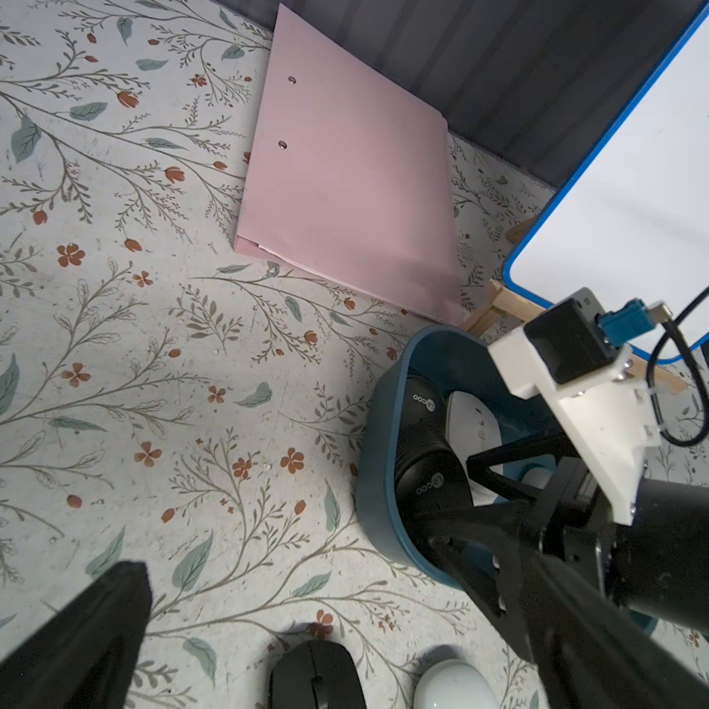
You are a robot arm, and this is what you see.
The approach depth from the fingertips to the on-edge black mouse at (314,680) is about 0.05 metres.
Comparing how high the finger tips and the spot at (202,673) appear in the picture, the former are higher.
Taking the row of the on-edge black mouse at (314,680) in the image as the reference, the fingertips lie above it.
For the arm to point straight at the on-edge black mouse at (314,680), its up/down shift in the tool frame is 0.16 metres down.
